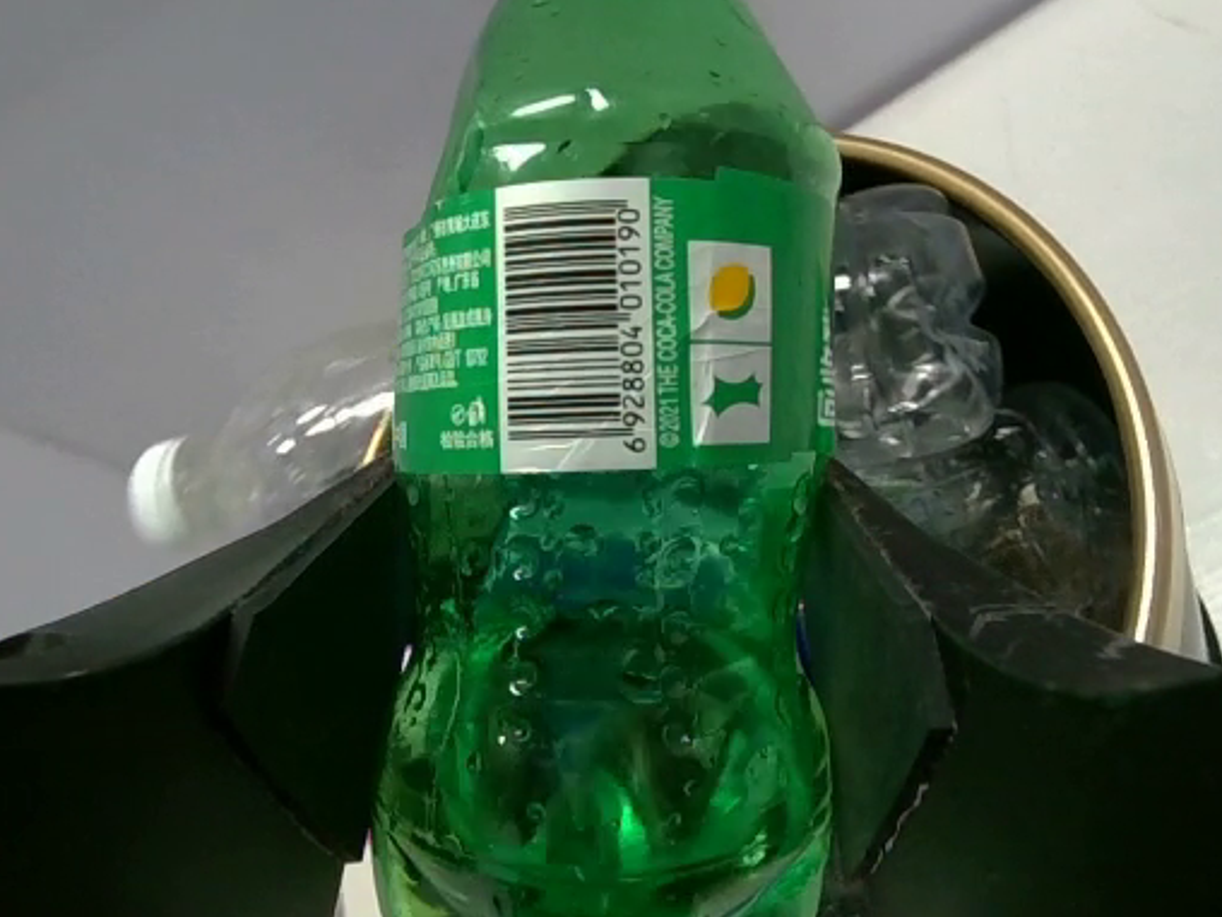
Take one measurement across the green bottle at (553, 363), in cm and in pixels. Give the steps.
Physical span ≈ 5.2 cm
Edges: (400, 361), (828, 367)
Span in the image = √((828 - 400)² + (367 - 361)²) = 428 px
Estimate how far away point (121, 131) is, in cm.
46.0
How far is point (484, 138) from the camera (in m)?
0.11
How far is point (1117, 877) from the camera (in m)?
0.06
